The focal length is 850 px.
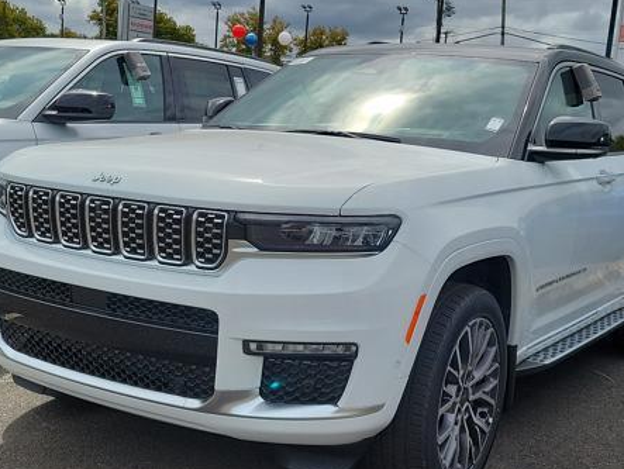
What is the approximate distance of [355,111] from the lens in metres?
3.95

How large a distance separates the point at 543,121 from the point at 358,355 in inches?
70.1

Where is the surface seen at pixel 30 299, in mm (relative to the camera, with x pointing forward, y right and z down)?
(3082, -1020, 235)

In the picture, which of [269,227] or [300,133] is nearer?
[269,227]

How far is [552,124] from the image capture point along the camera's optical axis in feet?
11.8

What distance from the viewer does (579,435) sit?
4.15 meters

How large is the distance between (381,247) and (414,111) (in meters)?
1.32

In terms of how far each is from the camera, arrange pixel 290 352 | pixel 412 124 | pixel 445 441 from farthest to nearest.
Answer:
pixel 412 124, pixel 445 441, pixel 290 352

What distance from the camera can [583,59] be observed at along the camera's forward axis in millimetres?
4607

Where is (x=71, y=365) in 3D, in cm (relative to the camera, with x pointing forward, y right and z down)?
(306, -87, 47)

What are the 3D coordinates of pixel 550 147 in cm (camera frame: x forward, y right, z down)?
(376, 106, -39)

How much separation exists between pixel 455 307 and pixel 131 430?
170 cm

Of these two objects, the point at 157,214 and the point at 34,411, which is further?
the point at 34,411

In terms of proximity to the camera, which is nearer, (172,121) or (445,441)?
(445,441)

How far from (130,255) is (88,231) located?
0.22 metres

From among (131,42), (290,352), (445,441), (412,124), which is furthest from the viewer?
(131,42)

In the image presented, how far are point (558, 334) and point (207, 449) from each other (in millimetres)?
1779

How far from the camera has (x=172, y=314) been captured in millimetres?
2740

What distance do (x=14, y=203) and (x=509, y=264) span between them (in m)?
1.98

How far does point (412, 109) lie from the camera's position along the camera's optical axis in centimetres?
387

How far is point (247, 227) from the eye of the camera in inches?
104

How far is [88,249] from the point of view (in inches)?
118

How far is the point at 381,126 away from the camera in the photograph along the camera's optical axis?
3.80 meters
